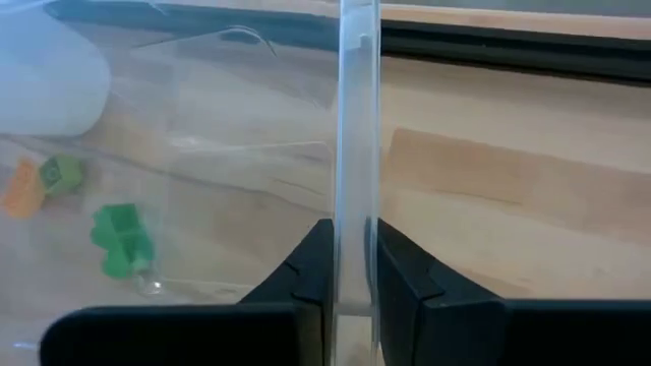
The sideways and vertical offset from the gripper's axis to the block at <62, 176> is 30.2 centimetres to the left and 6.7 centimetres down.
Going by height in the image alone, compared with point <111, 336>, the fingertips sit higher.
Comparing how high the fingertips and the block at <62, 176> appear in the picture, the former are lower.
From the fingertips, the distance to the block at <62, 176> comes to 39.7 centimetres.
